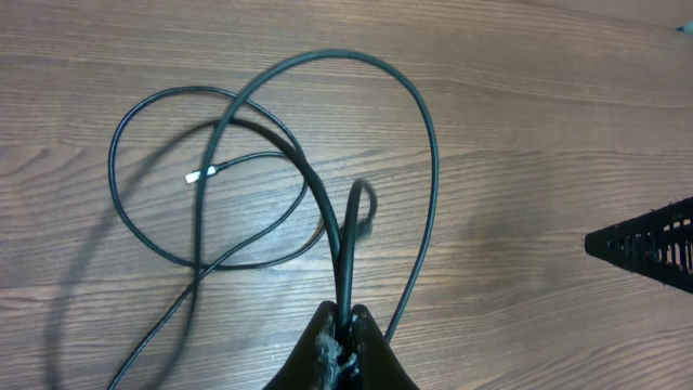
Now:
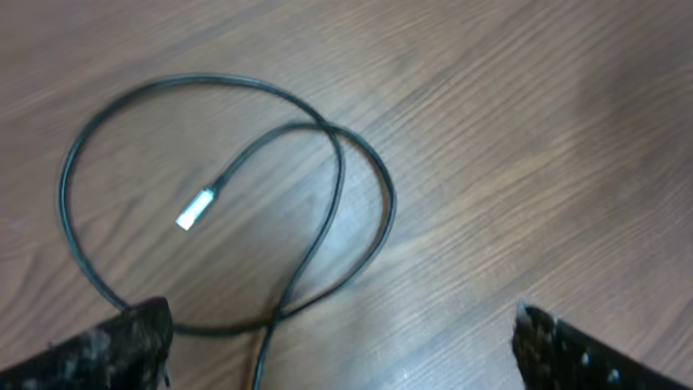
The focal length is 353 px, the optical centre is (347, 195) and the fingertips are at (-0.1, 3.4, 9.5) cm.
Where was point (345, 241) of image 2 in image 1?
[282, 240]
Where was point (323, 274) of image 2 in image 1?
[256, 254]
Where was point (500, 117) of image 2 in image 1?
[414, 213]
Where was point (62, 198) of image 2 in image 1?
[120, 126]
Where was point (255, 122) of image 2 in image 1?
[262, 141]
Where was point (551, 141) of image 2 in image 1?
[438, 243]
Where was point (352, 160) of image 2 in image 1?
[309, 194]
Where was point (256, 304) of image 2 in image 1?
[204, 252]
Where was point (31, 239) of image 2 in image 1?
[86, 140]
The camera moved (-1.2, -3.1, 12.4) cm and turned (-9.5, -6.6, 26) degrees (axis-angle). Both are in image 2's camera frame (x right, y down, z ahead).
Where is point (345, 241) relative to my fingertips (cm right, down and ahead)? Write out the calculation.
Same point in image 1: (282, 240)
Lens distortion: small
With the camera's turn undone = (282, 240) rotated by (9.5, 6.6, -26) degrees = (335, 197)
Shift in y = 197 - 241 = -44 px
Pixels from centre = 197 - 195 = 2 px
Depth = (focal length * move down - pixels from centre * move ahead) / shift = (353 * (-3.1) - 2 * 12.4) / (-44) = (-1094.3 - 24.8) / (-44) = -1119.1 / (-44) = 25.4 cm
Right of the camera = (x - centre x) * depth / focal length = (345 - 347) * 25.4 / 353 = -0.1 cm
Down from the camera = (y - centre y) * depth / focal length = (241 - 195) * 25.4 / 353 = 3.3 cm
Offset = (right, down, depth) - fingertips = (-0.1, 3.3, 25.4) - (-0.1, 3.4, 9.5) = (0.0, -0.1, 15.9) cm
Is that point where the fingertips would close? no
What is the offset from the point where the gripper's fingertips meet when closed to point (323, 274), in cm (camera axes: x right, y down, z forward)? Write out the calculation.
Same point in image 1: (256, 254)
Lens distortion: small
With the camera's turn undone = (256, 254) rotated by (9.5, 6.6, -26) degrees = (319, 220)
Shift in y = 220 - 274 = -54 px
Pixels from centre = 220 - 195 = 25 px
Depth = (focal length * move down - pixels from centre * move ahead) / shift = (353 * (-3.1) - 25 * 12.4) / (-54) = (-1094.3 - 310) / (-54) = -1404.3 / (-54) = 26.0 cm
Right of the camera = (x - centre x) * depth / focal length = (323 - 347) * 26.0 / 353 = -1.8 cm
Down from the camera = (y - centre y) * depth / focal length = (274 - 195) * 26.0 / 353 = 5.8 cm
Offset = (right, down, depth) - fingertips = (-1.8, 5.8, 26.0) - (-0.1, 3.4, 9.5) = (-1.7, 2.4, 16.5) cm
Is that point where the fingertips would close? no
